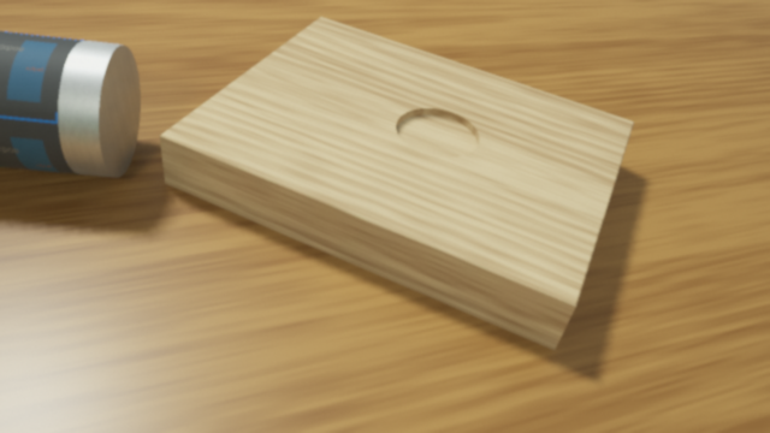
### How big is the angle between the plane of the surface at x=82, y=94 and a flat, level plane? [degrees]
44°

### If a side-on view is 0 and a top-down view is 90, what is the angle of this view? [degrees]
42°

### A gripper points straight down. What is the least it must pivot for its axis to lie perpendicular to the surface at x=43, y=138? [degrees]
83°

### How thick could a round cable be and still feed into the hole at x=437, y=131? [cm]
4 centimeters

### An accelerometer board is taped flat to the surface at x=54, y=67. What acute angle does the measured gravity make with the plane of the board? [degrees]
66°

